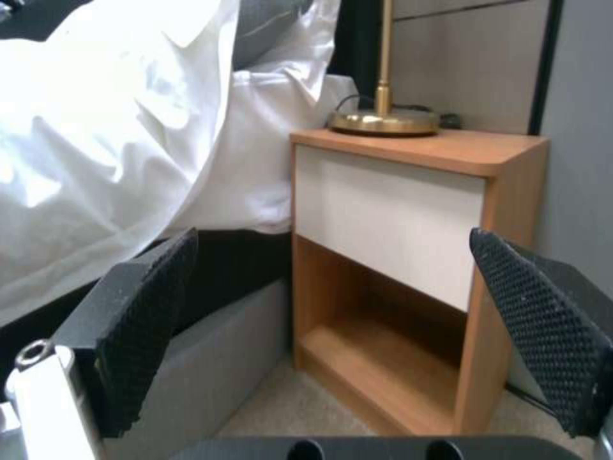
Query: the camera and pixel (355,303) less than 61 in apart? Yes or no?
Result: Yes.
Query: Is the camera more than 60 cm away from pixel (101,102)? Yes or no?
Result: No.
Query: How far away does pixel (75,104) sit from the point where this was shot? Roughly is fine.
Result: Roughly 37 cm from the viewpoint.
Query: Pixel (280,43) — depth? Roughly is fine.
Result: Close to 65 cm.
